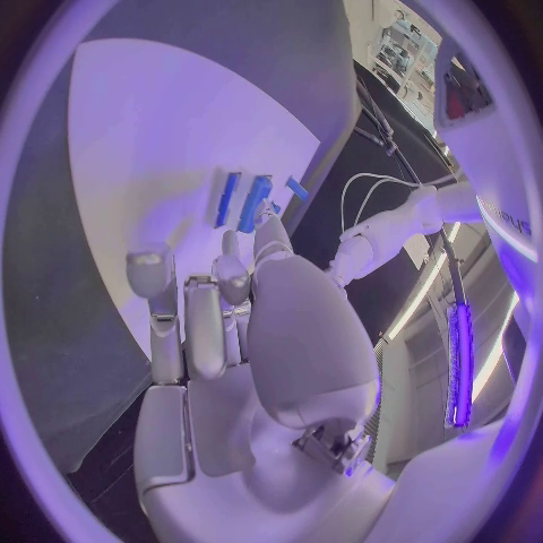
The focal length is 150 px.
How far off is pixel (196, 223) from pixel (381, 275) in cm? Roughly 118.5 centimeters.
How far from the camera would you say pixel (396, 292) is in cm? Roughly 89.0 centimeters.
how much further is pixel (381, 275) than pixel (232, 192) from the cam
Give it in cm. Roughly 77.0 centimeters.
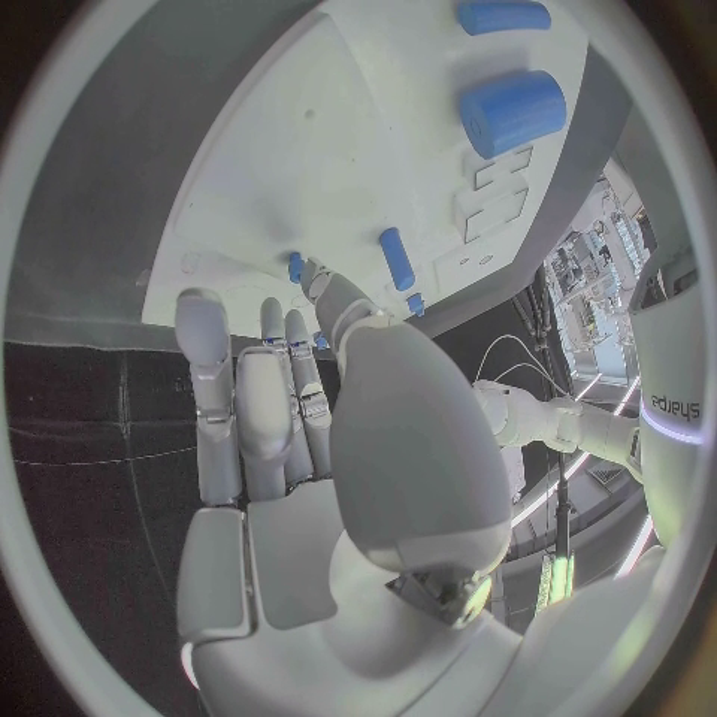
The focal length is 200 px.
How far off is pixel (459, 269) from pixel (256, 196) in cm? Roughly 26.6 centimeters.
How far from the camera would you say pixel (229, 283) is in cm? Roughly 14.8 centimeters.
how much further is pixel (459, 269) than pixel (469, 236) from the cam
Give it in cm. Roughly 9.6 centimeters.
